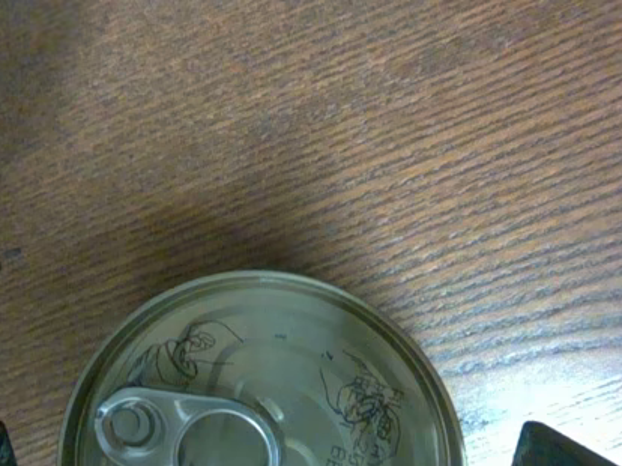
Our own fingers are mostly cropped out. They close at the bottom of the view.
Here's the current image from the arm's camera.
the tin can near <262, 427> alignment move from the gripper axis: 0.001m to the left; 0.005m up.
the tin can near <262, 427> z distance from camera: 0.093m.
